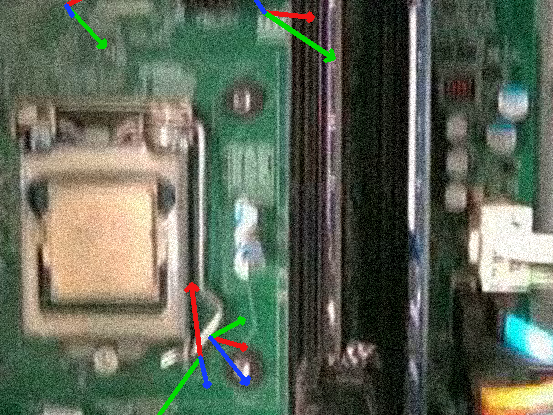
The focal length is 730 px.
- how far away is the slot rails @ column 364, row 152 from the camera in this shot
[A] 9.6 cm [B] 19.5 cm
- [B] 19.5 cm
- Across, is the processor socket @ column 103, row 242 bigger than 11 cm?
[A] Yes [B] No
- [B] No
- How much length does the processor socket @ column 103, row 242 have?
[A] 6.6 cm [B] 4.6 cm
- [A] 6.6 cm
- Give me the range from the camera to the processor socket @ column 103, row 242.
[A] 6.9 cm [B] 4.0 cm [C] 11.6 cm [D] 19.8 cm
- [D] 19.8 cm
